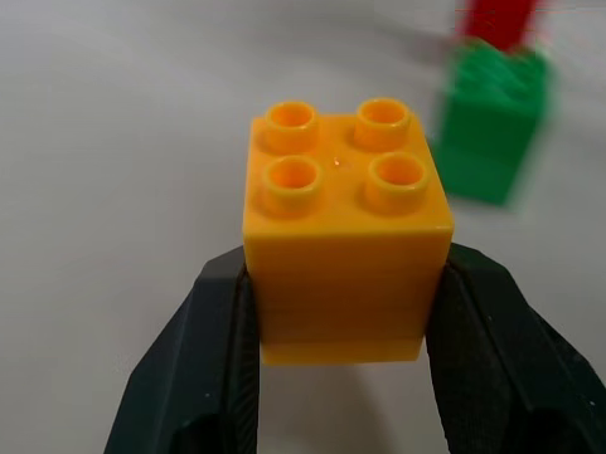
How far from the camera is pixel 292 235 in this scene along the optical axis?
0.076 metres

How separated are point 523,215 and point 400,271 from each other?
97mm

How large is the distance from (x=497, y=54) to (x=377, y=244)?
0.109 m

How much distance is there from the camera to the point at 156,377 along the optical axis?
0.065 m

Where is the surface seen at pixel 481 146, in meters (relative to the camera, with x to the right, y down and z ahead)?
(0.054, -0.024, 0.151)

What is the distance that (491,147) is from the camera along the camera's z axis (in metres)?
0.150

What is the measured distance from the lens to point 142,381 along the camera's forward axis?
6.4cm

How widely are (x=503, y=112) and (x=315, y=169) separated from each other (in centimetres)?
8.7

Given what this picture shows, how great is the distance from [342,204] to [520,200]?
0.354 feet

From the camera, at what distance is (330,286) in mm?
83

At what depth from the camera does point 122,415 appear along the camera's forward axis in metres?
0.062

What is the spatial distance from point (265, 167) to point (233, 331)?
0.088 ft

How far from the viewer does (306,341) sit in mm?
94

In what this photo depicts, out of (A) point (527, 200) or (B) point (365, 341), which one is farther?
(A) point (527, 200)

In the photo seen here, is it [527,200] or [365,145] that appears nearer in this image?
[365,145]

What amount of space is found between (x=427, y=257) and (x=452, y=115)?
8.2 centimetres

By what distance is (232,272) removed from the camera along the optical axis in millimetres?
81

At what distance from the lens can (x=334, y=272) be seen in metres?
0.081

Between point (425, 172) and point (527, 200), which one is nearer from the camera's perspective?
point (425, 172)

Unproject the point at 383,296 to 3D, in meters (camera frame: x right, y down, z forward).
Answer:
(0.014, 0.012, 0.085)

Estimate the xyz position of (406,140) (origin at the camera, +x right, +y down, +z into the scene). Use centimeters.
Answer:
(1.9, -1.6, 9.1)
